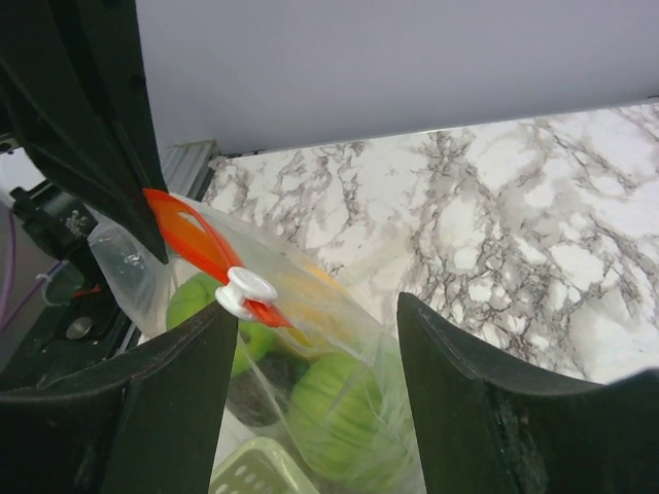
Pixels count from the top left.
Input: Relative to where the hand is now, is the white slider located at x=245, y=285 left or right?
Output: From what I can see, left.
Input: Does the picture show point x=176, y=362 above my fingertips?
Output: No.
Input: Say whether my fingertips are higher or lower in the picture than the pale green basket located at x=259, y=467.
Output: The fingertips are higher in the picture.
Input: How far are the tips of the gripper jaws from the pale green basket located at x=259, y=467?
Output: The gap is 0.165 m.
